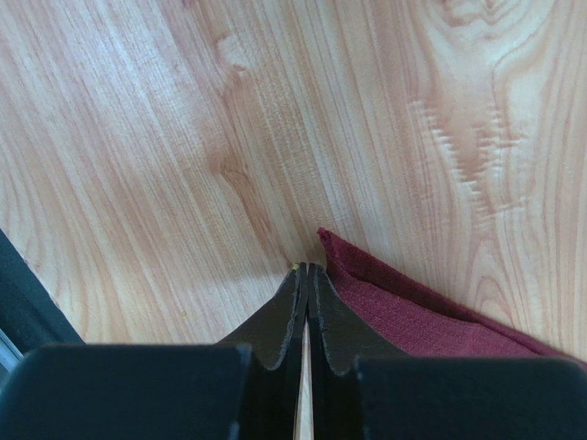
Which has the larger depth value, point x=311, y=165 or point x=150, y=382? point x=311, y=165
How far is point x=575, y=21 from where the picture was taken in cm? Leave out the unit. 13.2
How far from the camera would you say point x=330, y=263 is in cm? Leave out the unit. 15.5
Find the distance between point x=293, y=214 and the camera. Use cm. Leave out the unit. 14.6
Find the distance between point x=244, y=251 and the camera. Use cm. Leave out the unit. 15.0
what depth is point x=84, y=335 at
Use cm. Leave out the unit. 15.5
